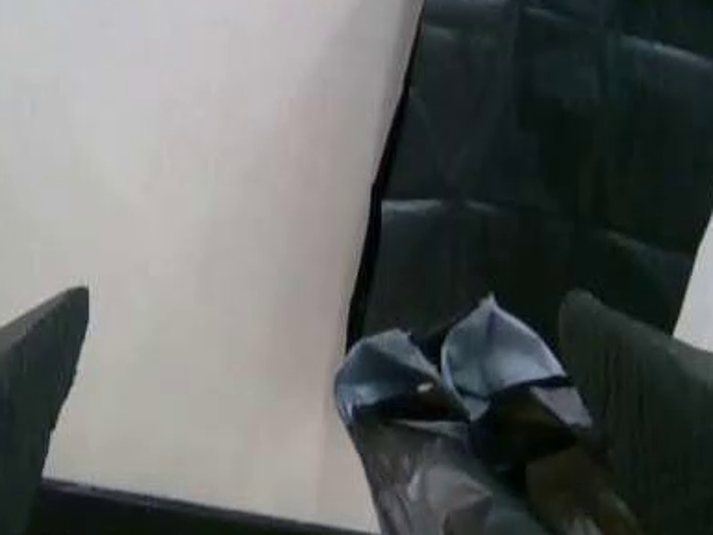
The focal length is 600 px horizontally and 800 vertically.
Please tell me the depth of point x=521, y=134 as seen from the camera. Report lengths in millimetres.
I'd say 480 mm.

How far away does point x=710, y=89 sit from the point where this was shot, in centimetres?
About 51.9 cm.

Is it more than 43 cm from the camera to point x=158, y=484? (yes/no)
yes

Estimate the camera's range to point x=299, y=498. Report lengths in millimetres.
595 mm from the camera.

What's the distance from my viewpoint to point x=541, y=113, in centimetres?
Its depth is about 48.0 cm.

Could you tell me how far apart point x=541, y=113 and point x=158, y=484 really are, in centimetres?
~41.9 cm

